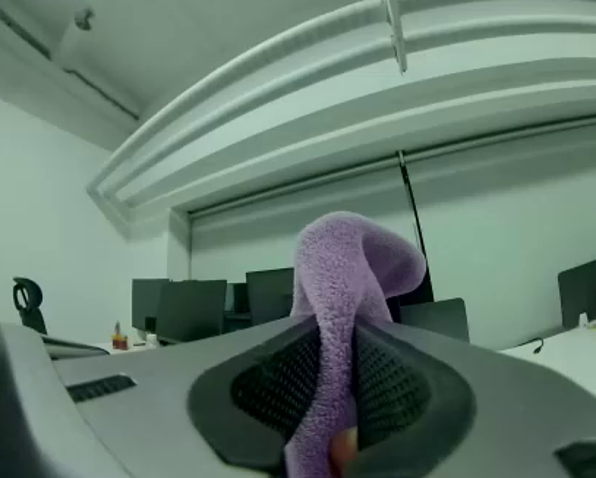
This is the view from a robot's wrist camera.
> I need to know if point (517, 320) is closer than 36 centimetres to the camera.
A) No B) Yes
A
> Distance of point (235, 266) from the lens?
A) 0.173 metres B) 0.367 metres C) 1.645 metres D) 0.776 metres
C
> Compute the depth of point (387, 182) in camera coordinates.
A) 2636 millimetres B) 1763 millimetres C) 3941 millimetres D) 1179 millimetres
D
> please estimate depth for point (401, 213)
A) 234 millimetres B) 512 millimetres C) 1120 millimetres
C
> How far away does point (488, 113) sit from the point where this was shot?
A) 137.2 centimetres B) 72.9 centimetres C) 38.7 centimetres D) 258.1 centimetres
B
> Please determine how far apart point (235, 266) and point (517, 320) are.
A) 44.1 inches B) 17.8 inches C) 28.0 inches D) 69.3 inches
D
